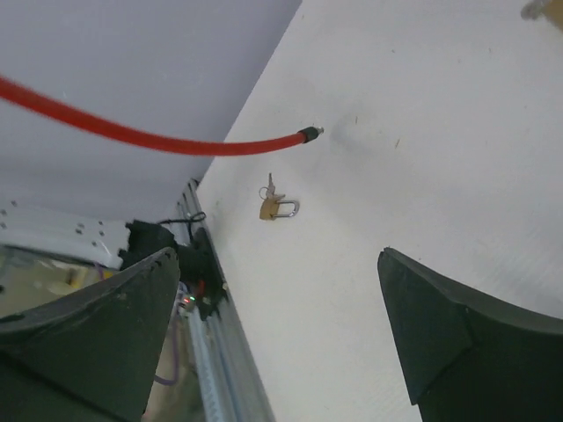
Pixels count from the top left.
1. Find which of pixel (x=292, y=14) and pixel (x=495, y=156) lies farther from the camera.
Farther: pixel (x=292, y=14)
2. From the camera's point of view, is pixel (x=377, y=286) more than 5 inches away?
Yes
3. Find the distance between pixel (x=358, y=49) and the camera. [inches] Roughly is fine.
It's roughly 18 inches from the lens.
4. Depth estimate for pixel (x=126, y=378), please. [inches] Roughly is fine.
I'd say 4 inches.
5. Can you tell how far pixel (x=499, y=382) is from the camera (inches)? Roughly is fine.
About 3 inches.
